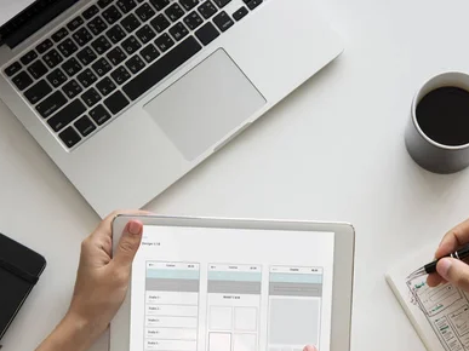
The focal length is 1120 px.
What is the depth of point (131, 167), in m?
1.123
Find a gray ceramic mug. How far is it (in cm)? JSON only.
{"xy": [453, 153], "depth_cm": 108.4}
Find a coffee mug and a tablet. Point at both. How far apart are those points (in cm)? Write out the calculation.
Coffee mug: at (452, 119), depth ~ 109.5 cm
Tablet: at (233, 300), depth ~ 111.3 cm
Difference across the image ~ 28.0 cm
Depth difference = 111.3 - 109.5 = 1.8 cm
Straight-line distance = sqrt(difference across the image**2 + depth difference**2) = sqrt(28.0**2 + 1.8**2) = 28.1 cm
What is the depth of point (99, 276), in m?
1.093
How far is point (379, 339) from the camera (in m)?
1.128
